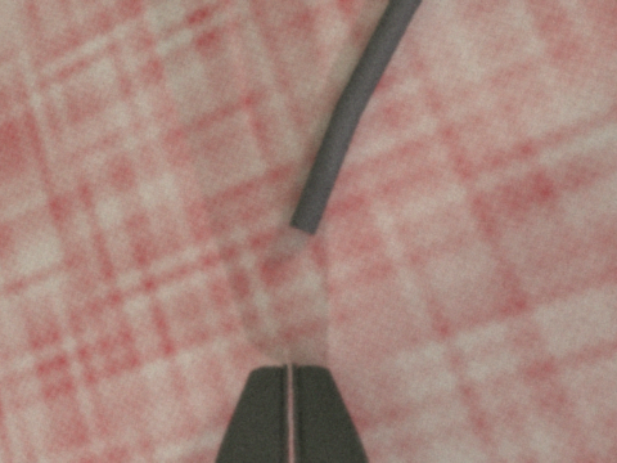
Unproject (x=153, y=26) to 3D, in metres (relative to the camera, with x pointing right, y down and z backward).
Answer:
(-0.034, -0.045, -0.116)

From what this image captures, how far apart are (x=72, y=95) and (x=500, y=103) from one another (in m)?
0.092

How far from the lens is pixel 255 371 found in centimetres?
9.6

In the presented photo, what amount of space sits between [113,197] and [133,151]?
0.011 metres

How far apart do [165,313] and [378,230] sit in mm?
47

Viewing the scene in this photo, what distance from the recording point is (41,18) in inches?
4.84

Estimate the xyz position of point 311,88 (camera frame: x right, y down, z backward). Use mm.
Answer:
(1, -29, -106)

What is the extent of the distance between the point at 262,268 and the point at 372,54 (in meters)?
0.046

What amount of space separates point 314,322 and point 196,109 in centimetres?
5.1

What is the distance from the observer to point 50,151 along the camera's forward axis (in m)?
0.119

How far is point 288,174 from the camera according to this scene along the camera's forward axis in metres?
0.106

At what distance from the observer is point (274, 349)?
10.3cm

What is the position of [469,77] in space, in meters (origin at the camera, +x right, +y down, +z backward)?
(0.030, -0.029, -0.099)

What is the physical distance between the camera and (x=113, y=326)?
11.2cm

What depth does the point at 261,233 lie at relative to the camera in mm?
106

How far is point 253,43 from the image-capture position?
11.0cm

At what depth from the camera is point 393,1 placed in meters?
0.098
